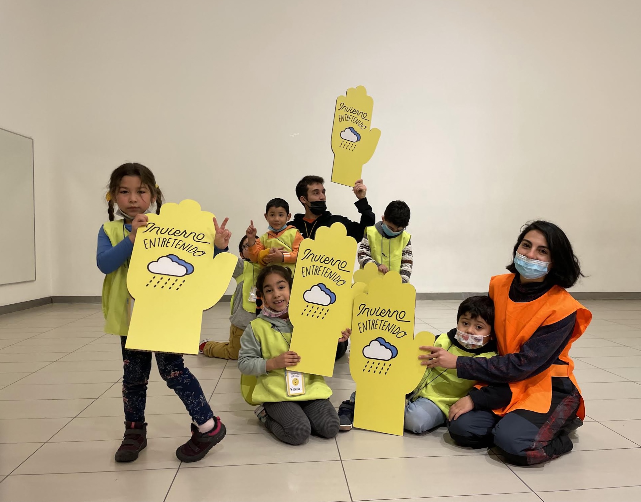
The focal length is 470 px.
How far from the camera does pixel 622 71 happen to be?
5832 mm

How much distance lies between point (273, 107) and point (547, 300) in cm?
437

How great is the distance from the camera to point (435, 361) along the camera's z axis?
6.44ft

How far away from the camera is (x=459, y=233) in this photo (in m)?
5.78

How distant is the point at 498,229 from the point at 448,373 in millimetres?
4132

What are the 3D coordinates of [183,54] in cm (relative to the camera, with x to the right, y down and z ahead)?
(-159, -228, 541)

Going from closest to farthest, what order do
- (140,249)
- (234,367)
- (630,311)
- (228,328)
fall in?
(140,249) → (234,367) → (228,328) → (630,311)

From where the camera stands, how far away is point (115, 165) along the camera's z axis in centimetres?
544

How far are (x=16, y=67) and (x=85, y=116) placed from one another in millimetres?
791

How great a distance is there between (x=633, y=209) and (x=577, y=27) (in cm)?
237

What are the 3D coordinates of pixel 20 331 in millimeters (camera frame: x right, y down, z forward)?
(-2618, 699, 4074)

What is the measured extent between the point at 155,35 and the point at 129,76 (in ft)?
1.82

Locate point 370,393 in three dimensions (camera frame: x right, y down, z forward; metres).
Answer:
(0.22, 0.63, 2.06)

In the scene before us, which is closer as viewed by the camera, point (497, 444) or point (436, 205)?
point (497, 444)

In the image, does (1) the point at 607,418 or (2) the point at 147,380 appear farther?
(1) the point at 607,418

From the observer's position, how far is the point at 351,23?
5.58 meters

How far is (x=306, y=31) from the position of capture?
5539mm

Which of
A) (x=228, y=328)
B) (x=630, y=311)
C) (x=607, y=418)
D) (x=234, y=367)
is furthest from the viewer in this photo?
(x=630, y=311)

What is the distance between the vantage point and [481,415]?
6.25 feet

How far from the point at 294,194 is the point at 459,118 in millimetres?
2225

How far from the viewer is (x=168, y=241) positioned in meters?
1.71

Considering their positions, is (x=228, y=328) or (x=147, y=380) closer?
(x=147, y=380)

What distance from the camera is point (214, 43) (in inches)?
214
